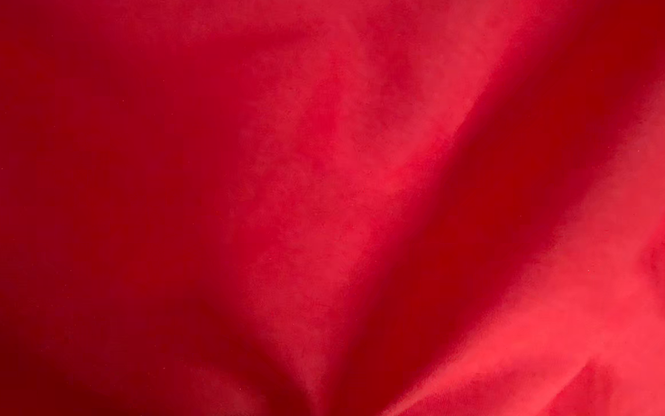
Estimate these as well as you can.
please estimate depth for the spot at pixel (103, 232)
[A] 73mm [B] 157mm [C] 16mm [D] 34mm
[A]
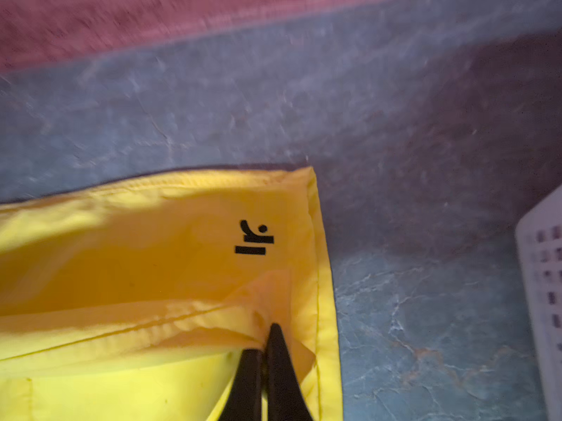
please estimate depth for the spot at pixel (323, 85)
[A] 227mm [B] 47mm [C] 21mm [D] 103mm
[A]
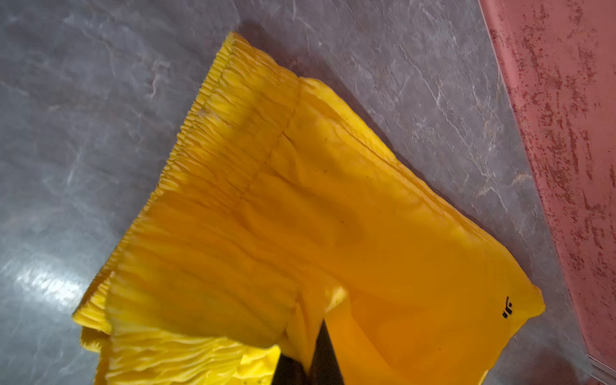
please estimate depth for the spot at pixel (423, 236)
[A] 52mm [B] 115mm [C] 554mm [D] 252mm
[D]
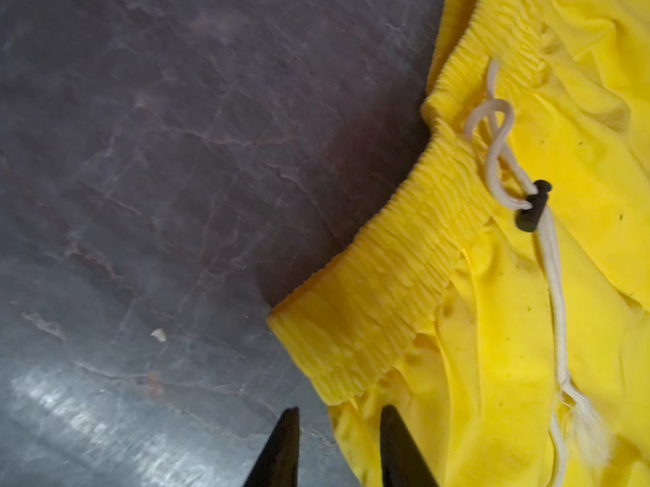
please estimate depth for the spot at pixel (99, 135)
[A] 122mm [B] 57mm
[A]
